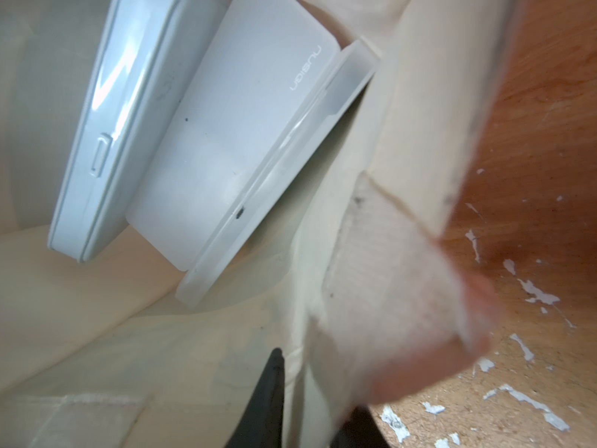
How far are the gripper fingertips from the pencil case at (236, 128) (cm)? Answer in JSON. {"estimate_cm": 14.0}
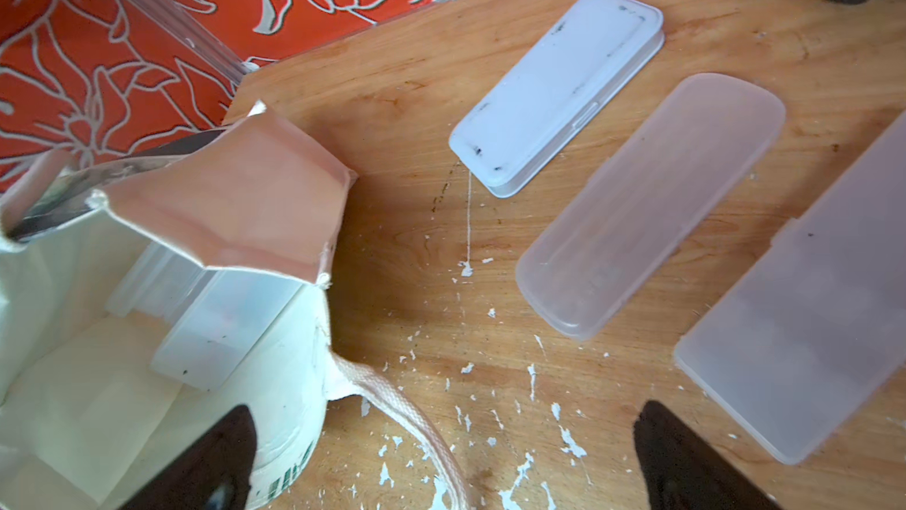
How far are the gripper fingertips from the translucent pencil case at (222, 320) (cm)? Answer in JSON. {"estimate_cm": 36.8}
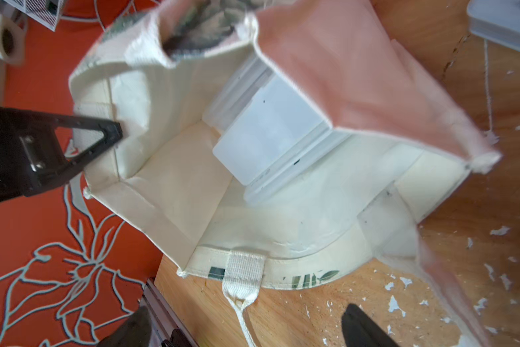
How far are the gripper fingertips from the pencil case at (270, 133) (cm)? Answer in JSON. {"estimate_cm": 18.9}
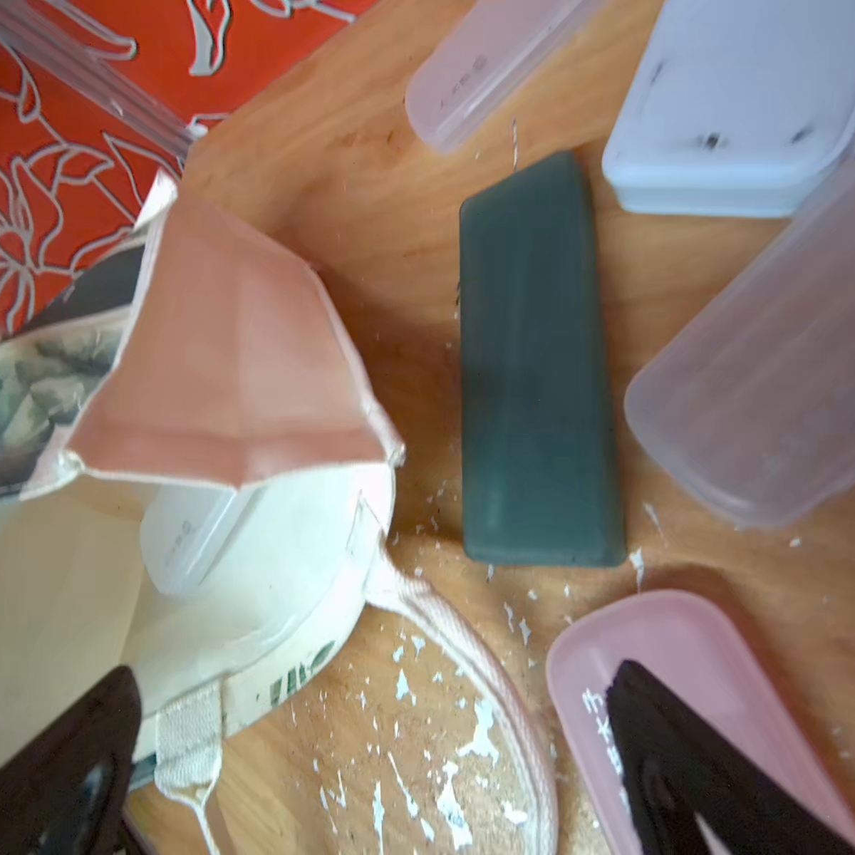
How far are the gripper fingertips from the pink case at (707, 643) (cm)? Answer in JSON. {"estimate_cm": 14.8}
